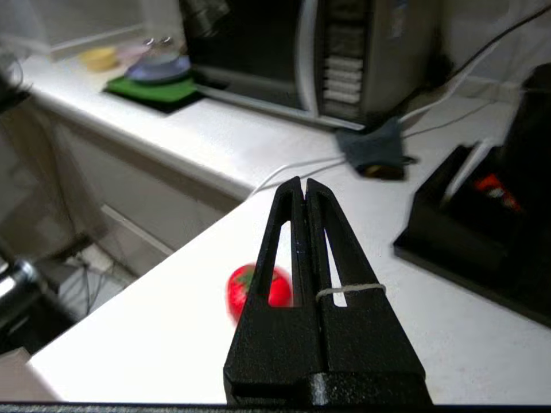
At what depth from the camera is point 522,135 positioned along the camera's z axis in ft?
1.66

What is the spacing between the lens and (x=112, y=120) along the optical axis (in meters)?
0.88

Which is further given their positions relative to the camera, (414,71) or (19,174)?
(19,174)

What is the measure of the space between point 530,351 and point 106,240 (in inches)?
58.02

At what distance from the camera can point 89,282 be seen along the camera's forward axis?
4.153 ft

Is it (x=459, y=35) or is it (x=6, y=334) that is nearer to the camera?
(x=459, y=35)

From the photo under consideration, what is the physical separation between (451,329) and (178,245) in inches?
30.62

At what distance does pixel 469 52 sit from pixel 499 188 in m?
0.47

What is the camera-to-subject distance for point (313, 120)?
747 millimetres

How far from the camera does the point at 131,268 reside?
1.48 metres

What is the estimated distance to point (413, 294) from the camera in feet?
1.46

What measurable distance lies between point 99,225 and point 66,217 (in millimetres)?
298

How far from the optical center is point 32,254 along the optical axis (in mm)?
1570

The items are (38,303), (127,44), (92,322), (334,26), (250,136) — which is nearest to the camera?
(92,322)

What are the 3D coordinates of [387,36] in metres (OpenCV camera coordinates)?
(0.191, -0.289, 0.633)

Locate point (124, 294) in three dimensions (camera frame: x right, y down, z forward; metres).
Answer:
(-0.188, 0.110, 0.461)

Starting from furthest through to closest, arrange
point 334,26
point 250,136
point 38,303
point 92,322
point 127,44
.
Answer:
point 127,44 → point 38,303 → point 250,136 → point 334,26 → point 92,322

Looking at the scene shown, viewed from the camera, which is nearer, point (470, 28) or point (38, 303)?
point (470, 28)

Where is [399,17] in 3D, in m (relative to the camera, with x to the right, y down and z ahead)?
(0.217, -0.330, 0.649)

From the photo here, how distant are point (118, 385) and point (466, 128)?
754mm

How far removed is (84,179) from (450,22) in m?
1.19

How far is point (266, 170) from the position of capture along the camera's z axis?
670 mm

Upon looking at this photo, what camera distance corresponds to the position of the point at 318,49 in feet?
2.13
